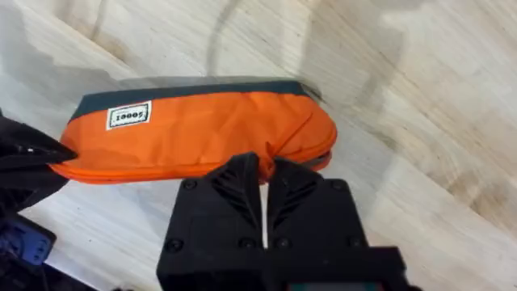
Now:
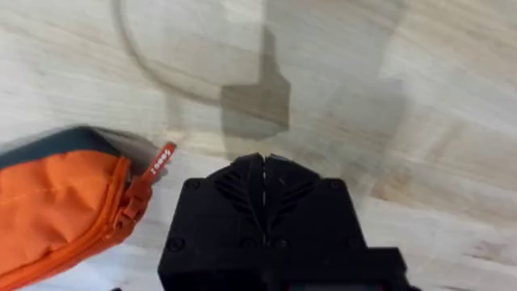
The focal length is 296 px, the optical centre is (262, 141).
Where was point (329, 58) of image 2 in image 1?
[495, 88]
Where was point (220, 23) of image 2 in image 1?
[437, 42]
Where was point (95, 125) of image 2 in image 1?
[306, 83]
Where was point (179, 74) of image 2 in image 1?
[389, 66]
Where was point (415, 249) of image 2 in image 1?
[479, 269]
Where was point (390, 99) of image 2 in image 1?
out of view
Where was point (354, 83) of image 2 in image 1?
[502, 111]
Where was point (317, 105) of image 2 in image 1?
[469, 119]
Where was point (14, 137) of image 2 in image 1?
[240, 73]
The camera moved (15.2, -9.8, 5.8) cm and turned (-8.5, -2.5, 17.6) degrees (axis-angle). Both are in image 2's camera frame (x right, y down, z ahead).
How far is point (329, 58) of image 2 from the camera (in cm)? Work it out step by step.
In image 1: (495, 88)
Lens distortion: small
With the camera's turn undone = (495, 88) rotated by (8.5, 2.5, -17.6) degrees = (494, -39)
Shift in x = 494 − 329 = 165 px
Pixels from centre = 494 − 262 = 232 px
Depth = (focal length × move right − pixels from centre × move ahead) / shift = (296 × 15.2 − 232 × 5.8) / 165 = (4499.2 − 1345.6) / 165 = 3153.6 / 165 = 19.1 cm
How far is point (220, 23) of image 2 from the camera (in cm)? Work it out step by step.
In image 1: (437, 42)
Lens distortion: small
With the camera's turn undone = (437, 42) rotated by (8.5, 2.5, -17.6) degrees = (420, -70)
Shift in x = 420 − 220 = 200 px
Pixels from centre = 420 − 262 = 158 px
Depth = (focal length × move right − pixels from centre × move ahead) / shift = (296 × 15.2 − 158 × 5.8) / 200 = (4499.2 − 916.4) / 200 = 3582.8 / 200 = 17.9 cm
